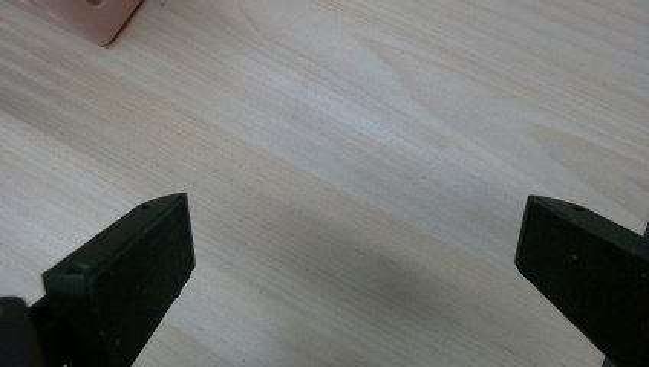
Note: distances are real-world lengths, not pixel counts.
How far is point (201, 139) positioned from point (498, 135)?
131 mm

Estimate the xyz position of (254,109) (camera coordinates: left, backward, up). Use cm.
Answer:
(3.1, -15.0, 3.3)

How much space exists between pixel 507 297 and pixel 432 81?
0.098 metres

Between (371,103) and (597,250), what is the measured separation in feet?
0.335

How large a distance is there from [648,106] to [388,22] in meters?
0.124

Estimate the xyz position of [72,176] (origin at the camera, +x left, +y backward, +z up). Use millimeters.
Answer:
(109, -144, 3)

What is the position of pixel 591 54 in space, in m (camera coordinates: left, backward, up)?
(-0.126, -0.155, 0.061)

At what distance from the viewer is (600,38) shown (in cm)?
15.7

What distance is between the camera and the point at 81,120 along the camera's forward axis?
5.86 inches

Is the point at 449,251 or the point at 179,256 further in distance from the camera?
the point at 449,251

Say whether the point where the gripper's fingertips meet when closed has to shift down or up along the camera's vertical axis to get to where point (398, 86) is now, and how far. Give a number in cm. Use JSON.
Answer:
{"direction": "up", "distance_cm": 5.1}

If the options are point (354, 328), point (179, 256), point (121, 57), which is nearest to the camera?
point (179, 256)

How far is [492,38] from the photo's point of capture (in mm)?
157

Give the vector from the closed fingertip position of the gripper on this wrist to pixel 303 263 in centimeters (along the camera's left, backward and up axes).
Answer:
(1.7, -2.3, -2.6)

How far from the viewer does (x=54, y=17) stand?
136mm

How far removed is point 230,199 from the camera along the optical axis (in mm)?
141

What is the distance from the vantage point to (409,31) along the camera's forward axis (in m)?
0.158

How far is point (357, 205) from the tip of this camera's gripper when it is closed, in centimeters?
2.9

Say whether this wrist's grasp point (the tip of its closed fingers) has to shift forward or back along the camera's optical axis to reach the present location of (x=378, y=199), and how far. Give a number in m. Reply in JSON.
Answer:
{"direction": "forward", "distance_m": 0.029}

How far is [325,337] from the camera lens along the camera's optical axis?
0.130m

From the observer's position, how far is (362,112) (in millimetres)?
149

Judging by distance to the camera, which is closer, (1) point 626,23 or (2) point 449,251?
(2) point 449,251

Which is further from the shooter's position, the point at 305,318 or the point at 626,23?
the point at 626,23

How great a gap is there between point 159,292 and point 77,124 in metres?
0.116

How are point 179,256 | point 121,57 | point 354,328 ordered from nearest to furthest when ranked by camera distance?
point 179,256 → point 354,328 → point 121,57

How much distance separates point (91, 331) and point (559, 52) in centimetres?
20.0

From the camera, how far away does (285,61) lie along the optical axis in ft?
0.507
